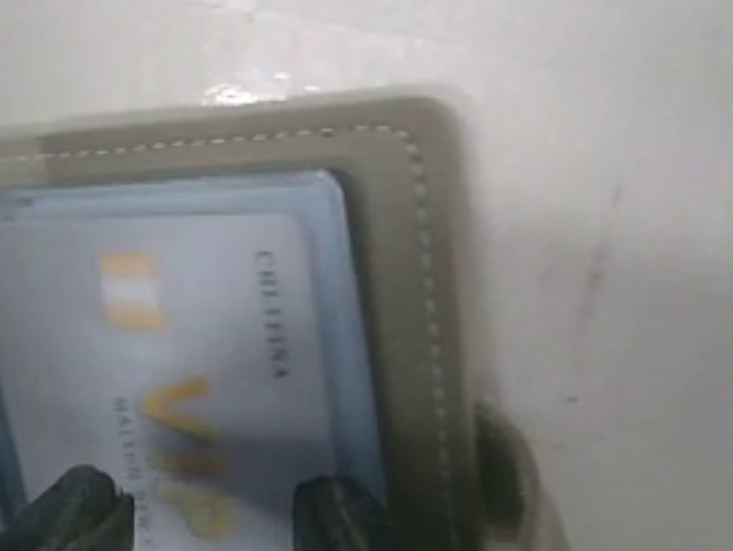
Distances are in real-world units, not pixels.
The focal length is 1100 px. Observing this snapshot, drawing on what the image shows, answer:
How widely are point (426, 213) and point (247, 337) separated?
30mm

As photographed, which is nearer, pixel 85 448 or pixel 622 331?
pixel 622 331

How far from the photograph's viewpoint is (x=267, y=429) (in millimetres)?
152

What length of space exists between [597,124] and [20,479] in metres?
0.103

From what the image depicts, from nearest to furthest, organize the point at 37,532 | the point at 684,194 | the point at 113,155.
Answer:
the point at 37,532
the point at 684,194
the point at 113,155

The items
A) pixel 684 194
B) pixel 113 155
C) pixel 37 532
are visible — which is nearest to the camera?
pixel 37 532

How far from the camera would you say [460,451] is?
0.488ft

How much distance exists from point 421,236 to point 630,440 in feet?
0.123

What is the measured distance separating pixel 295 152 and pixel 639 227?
0.142ft

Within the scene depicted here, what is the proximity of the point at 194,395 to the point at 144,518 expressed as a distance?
0.025m

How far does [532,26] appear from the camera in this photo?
131mm

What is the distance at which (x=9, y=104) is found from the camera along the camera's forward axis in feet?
0.517

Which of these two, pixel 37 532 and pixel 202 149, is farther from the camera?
pixel 202 149

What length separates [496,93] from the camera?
13.5cm

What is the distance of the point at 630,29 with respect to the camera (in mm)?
128

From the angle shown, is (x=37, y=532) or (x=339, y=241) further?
(x=339, y=241)

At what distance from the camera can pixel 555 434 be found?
0.482 feet

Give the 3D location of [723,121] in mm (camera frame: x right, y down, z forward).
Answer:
(39, -17, 128)

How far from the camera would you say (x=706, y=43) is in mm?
126

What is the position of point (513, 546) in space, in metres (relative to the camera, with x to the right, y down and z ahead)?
(0.020, 0.037, 0.153)

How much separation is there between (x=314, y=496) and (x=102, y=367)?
0.047 m

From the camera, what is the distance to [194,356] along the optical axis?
15.2 centimetres

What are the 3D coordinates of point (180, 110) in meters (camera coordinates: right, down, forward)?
(-0.025, -0.022, 0.149)
